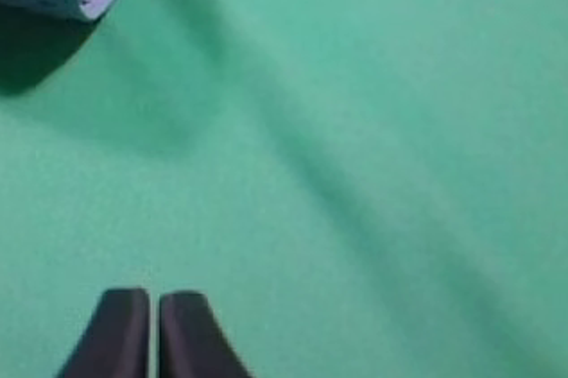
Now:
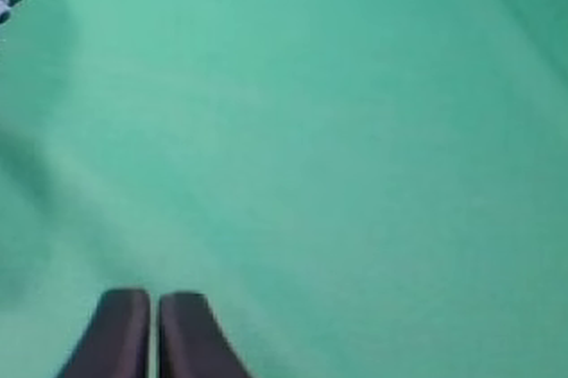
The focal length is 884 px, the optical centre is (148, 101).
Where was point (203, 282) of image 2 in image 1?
[382, 160]
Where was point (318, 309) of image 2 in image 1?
[507, 203]
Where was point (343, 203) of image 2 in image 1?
[544, 92]
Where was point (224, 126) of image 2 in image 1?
out of view
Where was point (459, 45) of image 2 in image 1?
out of view
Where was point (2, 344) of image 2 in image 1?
[166, 194]
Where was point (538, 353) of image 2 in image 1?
out of view
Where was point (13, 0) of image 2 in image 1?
out of view
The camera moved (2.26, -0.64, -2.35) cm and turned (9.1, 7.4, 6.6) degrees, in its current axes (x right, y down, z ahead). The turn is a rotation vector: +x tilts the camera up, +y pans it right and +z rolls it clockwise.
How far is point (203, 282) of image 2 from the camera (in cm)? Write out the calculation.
Match in image 1: (382, 160)
Lens distortion: small
Without the rotation = (382, 160) rotated by (-9.1, -7.4, -6.6) degrees = (280, 279)
Disparity in x = 280 - 203 = 77 px
Pixels from centre = 280 - 148 = 132 px
Depth = (focal length · move right - pixels from centre · move ahead) / disparity = (884 · 2.26 - 132 · (-2.35)) / 77 = (1997.84 - (-310.2)) / 77 = 2308.04 / 77 = 30.0 cm
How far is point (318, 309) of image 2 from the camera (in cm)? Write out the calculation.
Match in image 1: (507, 203)
Lens distortion: small
Without the rotation = (507, 203) rotated by (-9.1, -7.4, -6.6) degrees = (405, 306)
Disparity in x = 405 - 318 = 87 px
Pixels from centre = 405 - 148 = 257 px
Depth = (focal length · move right - pixels from centre · move ahead) / disparity = (884 · 2.26 - 257 · (-2.35)) / 87 = (1997.84 - (-603.95)) / 87 = 2601.79 / 87 = 29.9 cm
